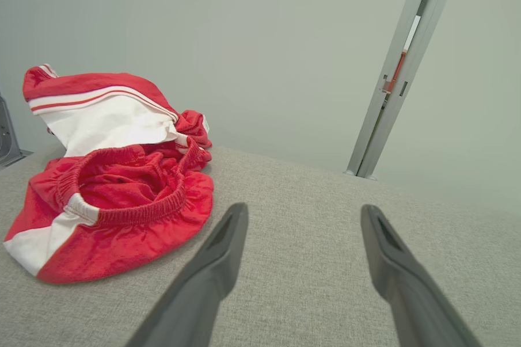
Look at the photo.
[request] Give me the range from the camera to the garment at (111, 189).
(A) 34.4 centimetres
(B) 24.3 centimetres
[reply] (B)
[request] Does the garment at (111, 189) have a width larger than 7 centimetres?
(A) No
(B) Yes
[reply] (B)
